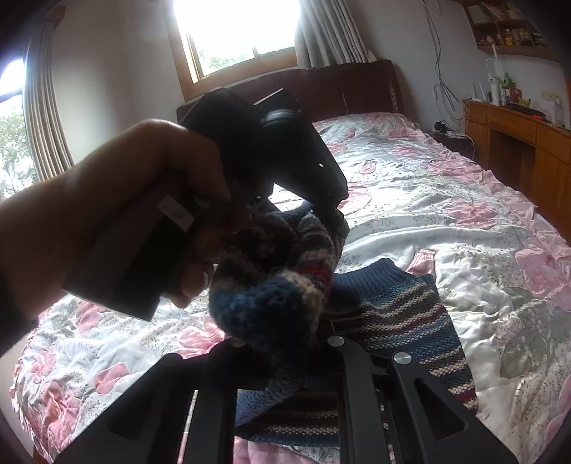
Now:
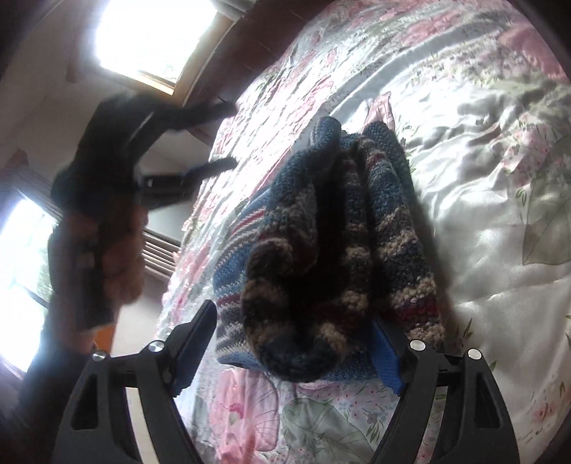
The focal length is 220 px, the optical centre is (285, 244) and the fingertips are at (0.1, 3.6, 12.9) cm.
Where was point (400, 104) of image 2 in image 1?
[444, 268]
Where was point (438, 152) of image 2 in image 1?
[468, 317]
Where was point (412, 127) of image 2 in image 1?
[450, 291]
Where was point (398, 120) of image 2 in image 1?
[440, 279]
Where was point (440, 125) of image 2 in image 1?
[470, 300]
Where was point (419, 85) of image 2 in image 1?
[461, 263]
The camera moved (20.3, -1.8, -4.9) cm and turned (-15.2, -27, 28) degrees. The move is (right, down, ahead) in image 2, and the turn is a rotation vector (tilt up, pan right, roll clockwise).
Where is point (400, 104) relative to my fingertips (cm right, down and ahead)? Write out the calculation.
Same point in image 1: (444, 268)
Lens distortion: too large to triangulate
Estimated depth ≈ 16.8 cm
Right of the camera ≈ 11.8 cm
Down from the camera ≈ -14.4 cm
From the fingertips = (right, down, depth) - fingertips = (11.8, -14.4, 16.8) - (0.1, 3.6, 12.9) = (11.7, -18.0, 3.9) cm
Between the fingers? no
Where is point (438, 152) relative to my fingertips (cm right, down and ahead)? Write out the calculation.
Same point in image 1: (468, 317)
Lens distortion: too large to triangulate
Estimated depth ≈ 11.5 cm
Right of the camera ≈ 10.6 cm
Down from the camera ≈ -6.3 cm
From the fingertips = (right, down, depth) - fingertips = (10.6, -6.3, 11.5) - (0.1, 3.6, 12.9) = (10.5, -9.9, -1.4) cm
Between the fingers? no
